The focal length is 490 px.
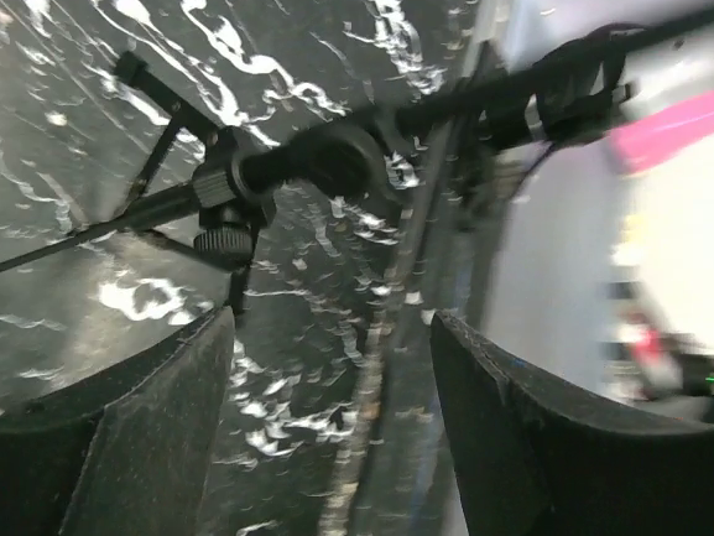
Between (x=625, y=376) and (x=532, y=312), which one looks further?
(x=625, y=376)

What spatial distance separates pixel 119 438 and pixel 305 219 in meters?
0.28

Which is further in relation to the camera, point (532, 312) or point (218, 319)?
point (532, 312)

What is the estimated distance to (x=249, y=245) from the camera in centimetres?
18.5

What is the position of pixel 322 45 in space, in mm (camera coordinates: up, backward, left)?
(168, -363, 26)

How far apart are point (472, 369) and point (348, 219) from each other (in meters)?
0.27

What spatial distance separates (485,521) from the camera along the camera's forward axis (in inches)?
3.83

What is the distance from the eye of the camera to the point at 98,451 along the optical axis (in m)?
0.06

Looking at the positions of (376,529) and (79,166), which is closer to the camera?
(79,166)

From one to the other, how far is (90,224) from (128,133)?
0.178ft

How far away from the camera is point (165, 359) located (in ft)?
0.32

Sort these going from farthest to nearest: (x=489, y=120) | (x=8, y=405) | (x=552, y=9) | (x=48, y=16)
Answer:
(x=552, y=9), (x=489, y=120), (x=48, y=16), (x=8, y=405)

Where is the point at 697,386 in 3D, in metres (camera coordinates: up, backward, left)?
(-0.245, -1.020, -0.702)

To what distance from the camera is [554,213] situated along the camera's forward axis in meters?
0.67

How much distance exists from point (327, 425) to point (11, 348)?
20.4 centimetres

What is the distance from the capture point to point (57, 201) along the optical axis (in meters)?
0.23

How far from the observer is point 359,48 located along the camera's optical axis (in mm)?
394

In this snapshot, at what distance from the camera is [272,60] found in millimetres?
327

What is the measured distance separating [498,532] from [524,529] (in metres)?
0.01

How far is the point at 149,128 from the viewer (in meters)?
0.26

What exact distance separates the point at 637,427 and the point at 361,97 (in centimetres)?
36.7

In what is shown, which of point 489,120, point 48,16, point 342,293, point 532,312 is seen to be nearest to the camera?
point 48,16

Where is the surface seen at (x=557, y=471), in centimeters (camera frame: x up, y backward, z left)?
(-2.8, -6.7, -2.7)
